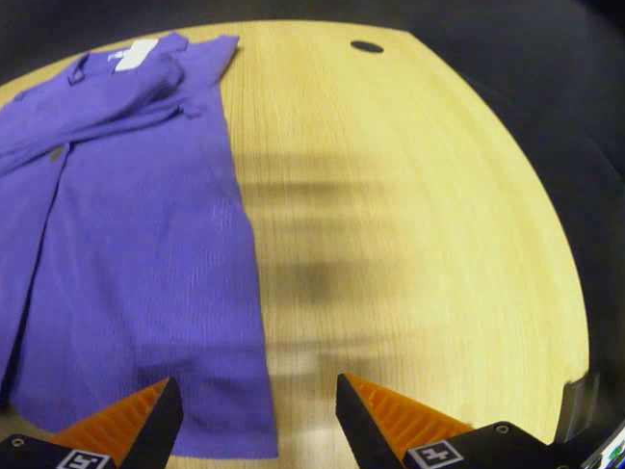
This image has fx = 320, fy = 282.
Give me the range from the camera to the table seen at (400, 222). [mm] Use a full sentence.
The camera is separated from the table seen at (400, 222) by 240 mm.
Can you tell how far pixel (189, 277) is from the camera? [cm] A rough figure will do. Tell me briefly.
In camera coordinates, pixel (189, 277) has a depth of 19 cm.
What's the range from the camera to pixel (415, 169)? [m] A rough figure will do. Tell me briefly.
Pixel (415, 169) has a depth from the camera of 0.27 m.
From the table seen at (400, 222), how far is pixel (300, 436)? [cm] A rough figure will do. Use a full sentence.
A string stretched from the table seen at (400, 222) to pixel (300, 436) would measure 19 cm.
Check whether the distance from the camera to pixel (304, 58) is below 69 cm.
yes
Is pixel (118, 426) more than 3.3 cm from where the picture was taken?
yes
